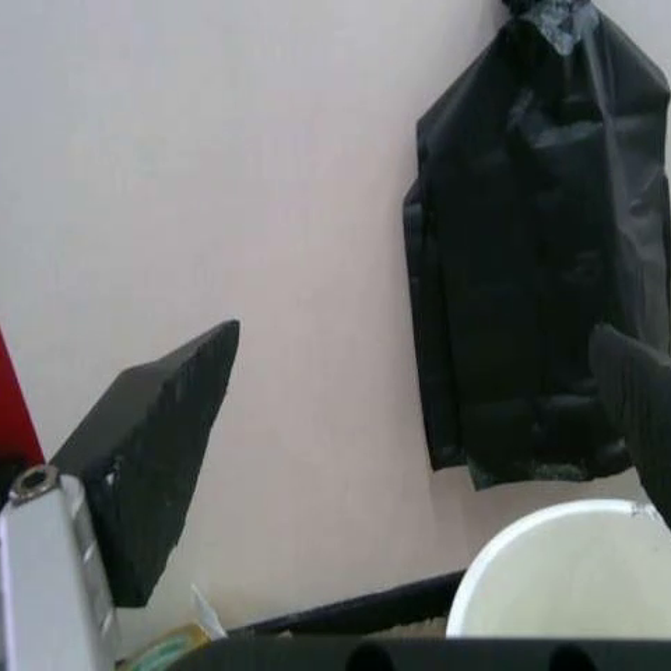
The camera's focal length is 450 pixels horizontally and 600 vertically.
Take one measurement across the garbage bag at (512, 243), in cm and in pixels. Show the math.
Real size ≈ 30.6 cm
Opposite edges: (406, 243), (670, 243)
Size in the image = 670 - 406 = 264 px
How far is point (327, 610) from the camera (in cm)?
62.5
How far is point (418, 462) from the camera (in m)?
0.586
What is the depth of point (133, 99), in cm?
44.3
